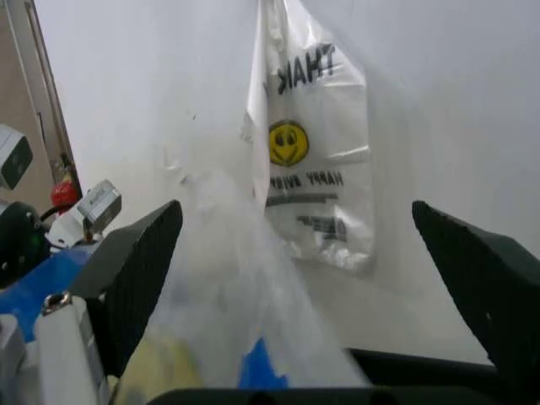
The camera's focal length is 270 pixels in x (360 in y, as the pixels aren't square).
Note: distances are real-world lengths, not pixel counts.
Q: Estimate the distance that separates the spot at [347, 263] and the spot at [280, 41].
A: 30.3 centimetres
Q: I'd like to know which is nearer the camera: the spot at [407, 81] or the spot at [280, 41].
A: the spot at [407, 81]
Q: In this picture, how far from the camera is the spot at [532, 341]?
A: 7.1 centimetres
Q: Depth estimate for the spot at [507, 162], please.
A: 36.2 centimetres
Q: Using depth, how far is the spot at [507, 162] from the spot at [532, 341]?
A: 39.3 centimetres
